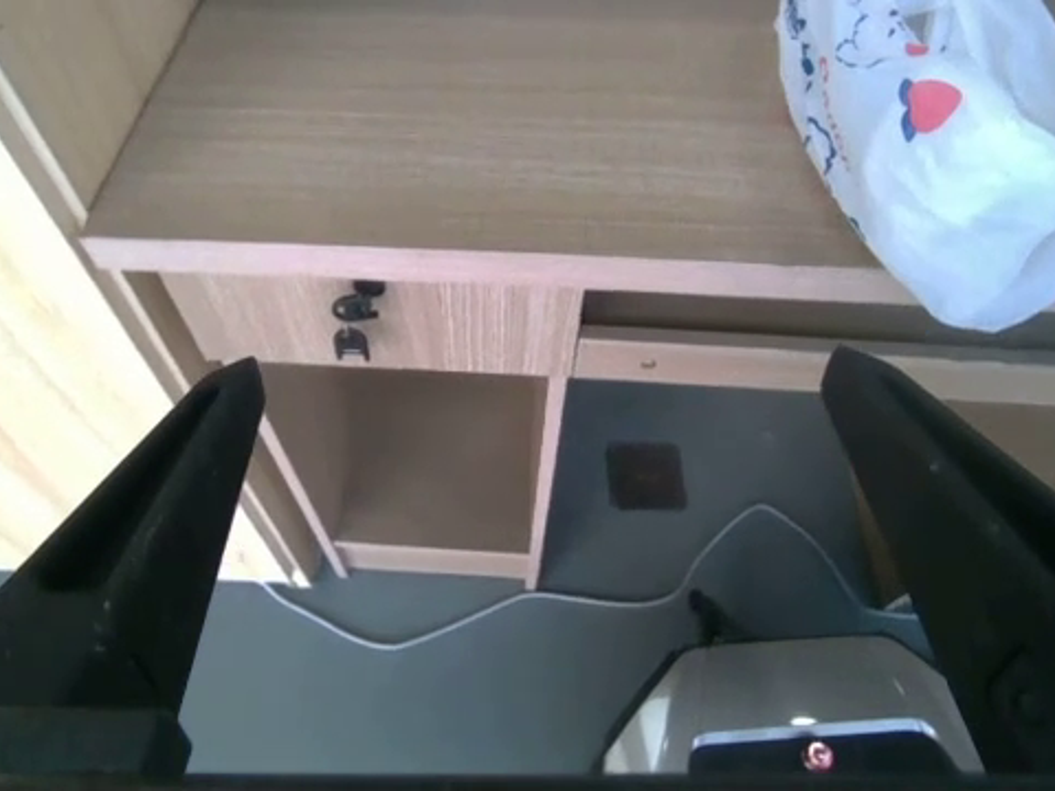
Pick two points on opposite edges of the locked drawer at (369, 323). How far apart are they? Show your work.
Actual size ≈ 28.2 cm
Opposite edges: (186, 316), (577, 332)
Apparent size = √((577 - 186)² + (332 - 316)²) = 391 px
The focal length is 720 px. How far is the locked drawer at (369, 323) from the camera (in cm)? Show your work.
Depth = focal length × actual size / apparent size = 720 × 28.2 / 391 = 51.9 cm
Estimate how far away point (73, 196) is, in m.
0.44
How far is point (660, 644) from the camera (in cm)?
100.9
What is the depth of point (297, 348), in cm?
54.4
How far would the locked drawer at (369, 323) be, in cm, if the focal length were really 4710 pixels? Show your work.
Depth = focal length × actual size / apparent size = 4710 × 28.2 / 391 = 339.7 cm
